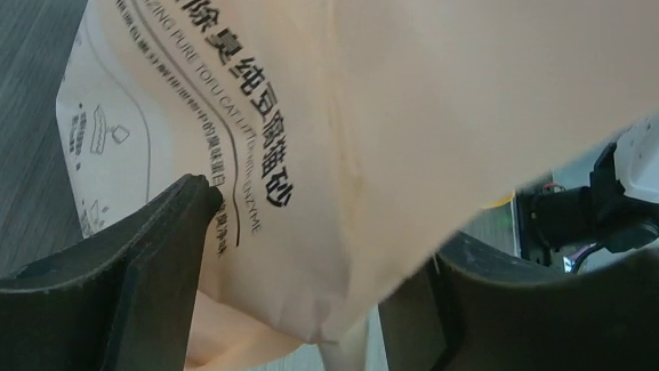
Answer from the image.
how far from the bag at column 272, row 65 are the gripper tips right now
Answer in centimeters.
4.2
